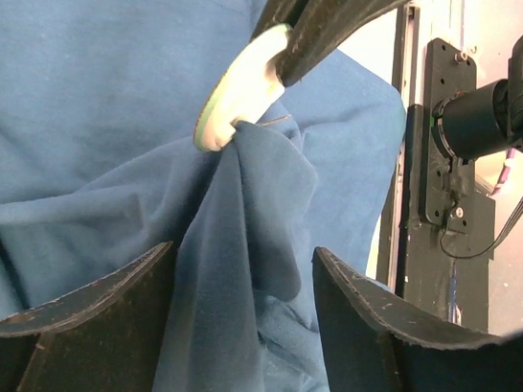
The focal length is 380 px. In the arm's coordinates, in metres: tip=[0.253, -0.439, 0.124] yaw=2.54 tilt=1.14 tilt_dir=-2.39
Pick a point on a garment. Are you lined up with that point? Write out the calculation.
Garment: at (85, 77)
Where the gripper would land if lowered straight down: (179, 266)
Gap right in the image ≈ -0.067 m
Gap up in the image ≈ 0.114 m
Image right, in the arm's axes = (cos(yaw), sin(yaw)) = (cos(2.54), sin(2.54)) = (-0.824, 0.566)
Image up, in the arm's axes = (-sin(yaw), cos(yaw)) = (-0.566, -0.824)
Move = gap right * image right + gap up * image up = -0.067 * (-0.824, 0.566) + 0.114 * (-0.566, -0.824) = (-0.009, -0.132) m
New position = tip + move = (0.253, -0.439) + (-0.009, -0.132) = (0.244, -0.571) m
Distance to move = sqrt((-0.009)^2 + (-0.132)^2) = 0.132 m
Lined up (within 0.02 m)? 0.132 >= 0.02, so no
